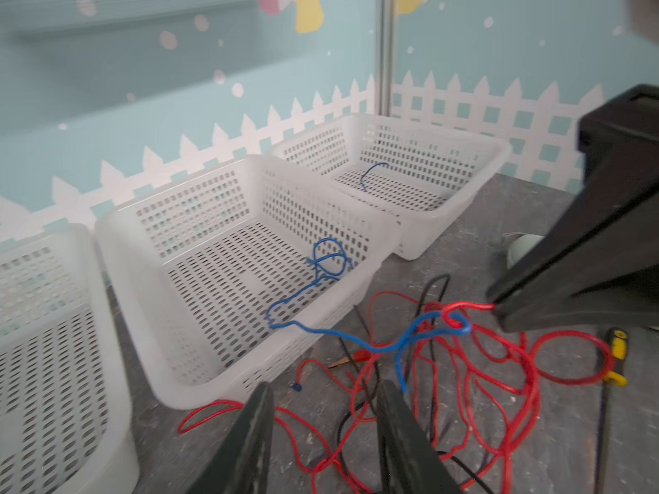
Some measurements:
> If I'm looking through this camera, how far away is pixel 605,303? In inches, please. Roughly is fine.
I'd say 5 in.
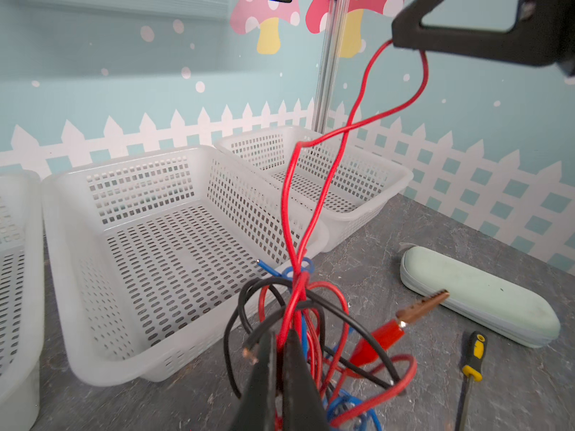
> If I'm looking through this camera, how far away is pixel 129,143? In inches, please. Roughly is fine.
I'd say 18 in.
